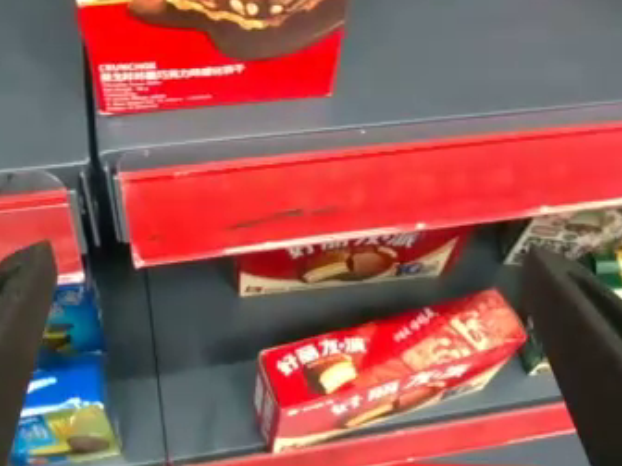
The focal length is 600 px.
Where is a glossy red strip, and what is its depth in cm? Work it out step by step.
Position in the image: (311, 196)
Opposite edges: (480, 137), (488, 220)
Span in pixels = √((488 − 480)² + (220 − 137)²) = 83 px
Real span ≈ 3.4 cm
Distance from the camera = focal length × real span / span in pixels = 600 × 3.4 / 83 = 24.6 cm
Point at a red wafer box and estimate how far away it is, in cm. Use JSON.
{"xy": [345, 378], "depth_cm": 47.7}
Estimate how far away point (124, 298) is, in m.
0.622
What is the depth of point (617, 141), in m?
0.245
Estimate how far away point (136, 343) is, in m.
0.595
